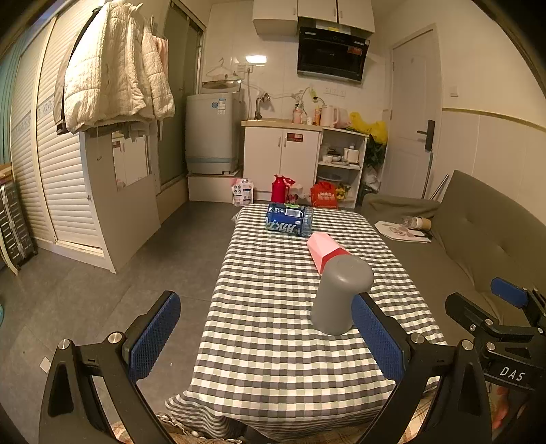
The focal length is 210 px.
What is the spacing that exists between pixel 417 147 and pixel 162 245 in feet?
7.08

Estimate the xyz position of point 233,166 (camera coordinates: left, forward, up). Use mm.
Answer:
(303, 1947, 656)

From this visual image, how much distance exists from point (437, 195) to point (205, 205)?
2.01 metres

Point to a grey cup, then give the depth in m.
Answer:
(340, 295), 0.235 m

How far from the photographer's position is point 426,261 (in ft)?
2.53

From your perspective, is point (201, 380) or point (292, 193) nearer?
point (201, 380)

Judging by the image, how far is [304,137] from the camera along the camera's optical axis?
1789 mm

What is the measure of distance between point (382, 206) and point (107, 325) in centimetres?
158.1

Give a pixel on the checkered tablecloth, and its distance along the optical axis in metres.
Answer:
(273,342), 0.258 metres

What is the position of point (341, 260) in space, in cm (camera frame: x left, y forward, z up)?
(-9.9, 26.0, -3.4)

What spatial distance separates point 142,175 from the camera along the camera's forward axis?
4.006 feet

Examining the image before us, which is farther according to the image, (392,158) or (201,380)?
(392,158)

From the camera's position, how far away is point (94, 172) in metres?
0.76

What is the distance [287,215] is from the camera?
1.600ft

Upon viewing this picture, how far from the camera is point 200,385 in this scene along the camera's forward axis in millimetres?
191

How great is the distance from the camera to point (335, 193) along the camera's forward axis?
6.224ft

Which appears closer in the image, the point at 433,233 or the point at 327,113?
the point at 433,233

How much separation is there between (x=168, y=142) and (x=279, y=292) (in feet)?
5.65

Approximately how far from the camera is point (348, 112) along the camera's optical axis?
6.291ft
